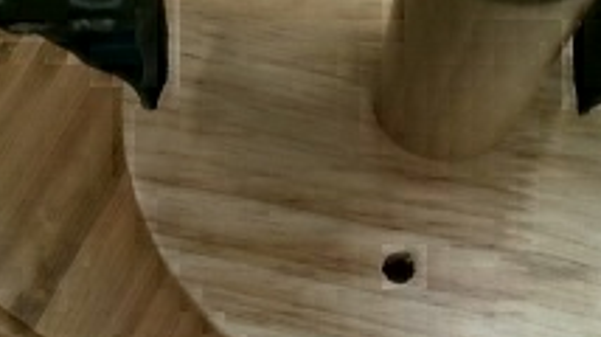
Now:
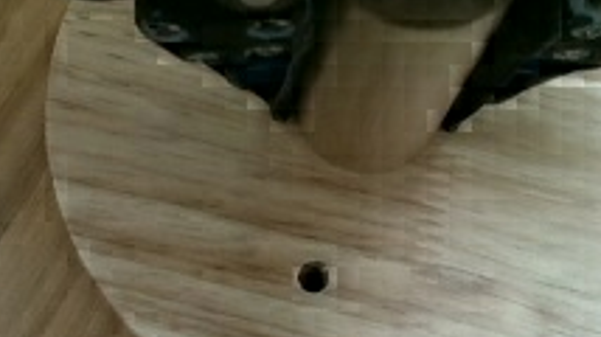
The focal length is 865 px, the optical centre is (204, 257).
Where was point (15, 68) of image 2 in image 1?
[87, 74]
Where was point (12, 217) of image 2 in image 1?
[92, 224]
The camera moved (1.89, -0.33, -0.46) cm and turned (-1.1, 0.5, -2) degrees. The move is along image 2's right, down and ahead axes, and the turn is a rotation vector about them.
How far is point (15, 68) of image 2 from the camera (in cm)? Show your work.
Match in image 1: (87, 74)
Lens distortion: small
Corrected for the turn = (87, 74) rotated by (1.1, -0.5, 2) degrees = (86, 52)
Disparity in x = 86 − 15 = 71 px
Pixels from centre = 86 − 204 = -118 px
Depth = (focal length × move right − pixels from centre × move ahead) / disparity = (865 × 1.89 − (-118) × (-0.46)) / 71 = (1634.85 − 54.28) / 71 = 1580.57 / 71 = 22.3 cm
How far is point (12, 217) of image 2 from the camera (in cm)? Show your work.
Match in image 1: (92, 224)
Lens distortion: small
Corrected for the turn = (92, 224) rotated by (1.1, -0.5, 2) degrees = (86, 203)
Disparity in x = 86 − 12 = 74 px
Pixels from centre = 86 − 204 = -118 px
Depth = (focal length × move right − pixels from centre × move ahead) / disparity = (865 × 1.89 − (-118) × (-0.46)) / 74 = (1634.85 − 54.28) / 74 = 1580.57 / 74 = 21.4 cm
